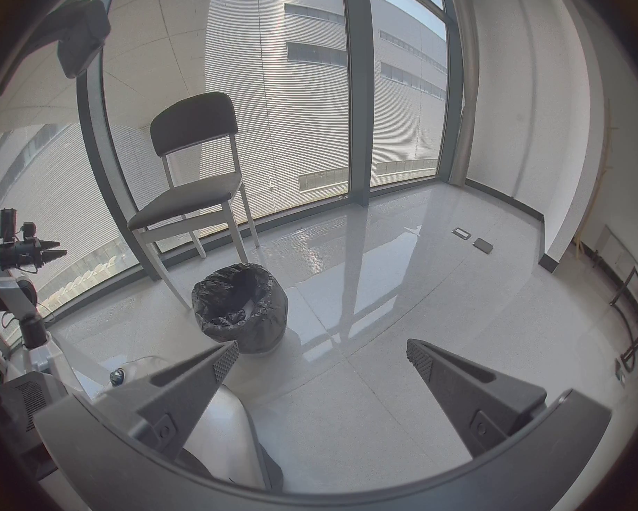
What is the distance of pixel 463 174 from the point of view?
5.555 ft

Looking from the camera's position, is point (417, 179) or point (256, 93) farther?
point (417, 179)

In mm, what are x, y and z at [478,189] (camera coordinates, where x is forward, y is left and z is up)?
(1751, -2053, 842)

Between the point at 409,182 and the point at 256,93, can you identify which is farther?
the point at 409,182

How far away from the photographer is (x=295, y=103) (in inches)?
33.96

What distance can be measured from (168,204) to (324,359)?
69.3cm

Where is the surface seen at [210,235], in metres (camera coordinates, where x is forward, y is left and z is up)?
(1.011, 0.678, 0.124)

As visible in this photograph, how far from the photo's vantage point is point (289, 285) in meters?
0.77

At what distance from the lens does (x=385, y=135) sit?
1.29 m

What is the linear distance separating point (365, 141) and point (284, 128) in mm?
531

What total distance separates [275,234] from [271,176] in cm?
36.8

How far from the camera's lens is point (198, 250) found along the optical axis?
907 mm

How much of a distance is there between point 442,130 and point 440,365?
260.9 cm

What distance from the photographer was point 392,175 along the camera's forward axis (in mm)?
1587

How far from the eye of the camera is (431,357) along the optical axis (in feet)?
0.22

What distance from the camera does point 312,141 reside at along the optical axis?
1.05 m

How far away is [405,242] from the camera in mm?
975

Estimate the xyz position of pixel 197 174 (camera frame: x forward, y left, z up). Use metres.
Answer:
(0.777, 0.635, 0.422)

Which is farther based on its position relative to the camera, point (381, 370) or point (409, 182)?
point (409, 182)

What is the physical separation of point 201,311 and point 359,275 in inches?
24.65

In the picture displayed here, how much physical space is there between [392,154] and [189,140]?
5.127 ft

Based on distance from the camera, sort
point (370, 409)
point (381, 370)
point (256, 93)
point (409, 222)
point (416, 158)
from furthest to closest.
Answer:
point (416, 158), point (409, 222), point (256, 93), point (381, 370), point (370, 409)

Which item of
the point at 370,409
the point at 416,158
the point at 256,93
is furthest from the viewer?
the point at 416,158
